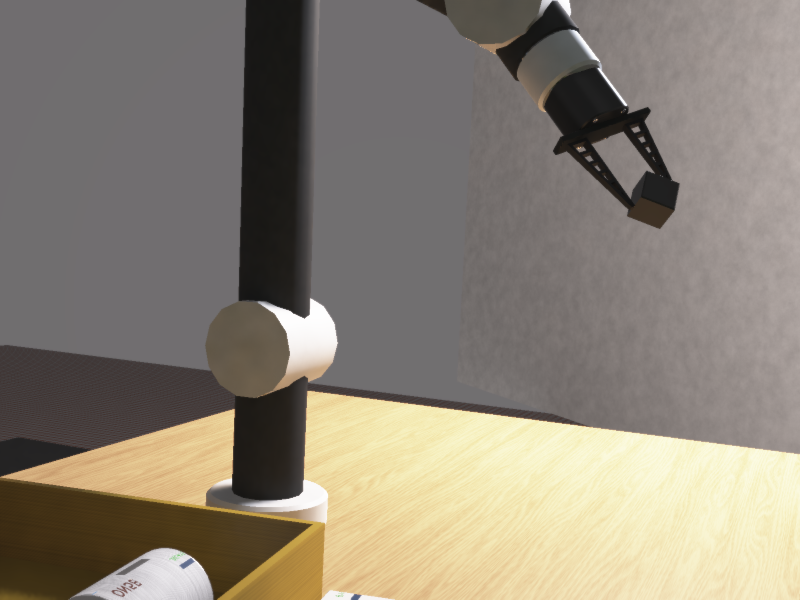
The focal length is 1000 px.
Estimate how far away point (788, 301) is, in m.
3.771
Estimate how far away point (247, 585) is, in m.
0.697
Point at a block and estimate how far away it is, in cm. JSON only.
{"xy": [654, 199], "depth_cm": 88.3}
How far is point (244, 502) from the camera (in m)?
1.028
